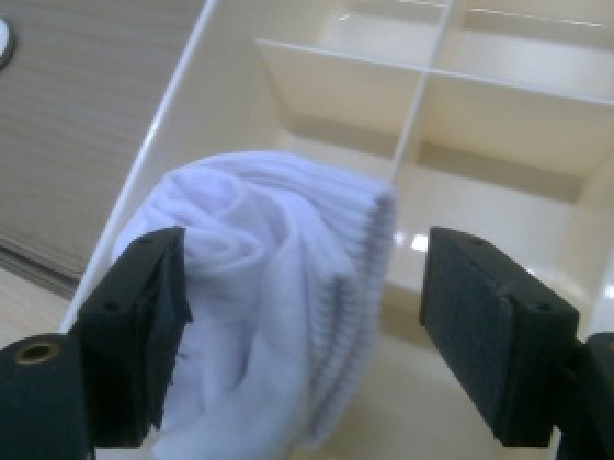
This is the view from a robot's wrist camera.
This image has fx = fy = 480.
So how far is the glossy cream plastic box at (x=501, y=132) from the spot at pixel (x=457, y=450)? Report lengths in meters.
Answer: 0.108 m
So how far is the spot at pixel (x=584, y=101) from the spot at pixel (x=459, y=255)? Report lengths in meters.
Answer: 0.078 m
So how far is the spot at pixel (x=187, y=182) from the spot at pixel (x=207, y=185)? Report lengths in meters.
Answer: 0.004 m
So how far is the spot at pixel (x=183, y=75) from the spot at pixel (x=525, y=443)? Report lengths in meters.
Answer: 0.123 m
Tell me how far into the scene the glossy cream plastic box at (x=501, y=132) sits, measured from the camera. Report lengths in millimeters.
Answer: The camera is 167 mm from the glossy cream plastic box at (x=501, y=132).
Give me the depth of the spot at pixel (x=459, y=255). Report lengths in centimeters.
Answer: I'd say 9.0 cm.
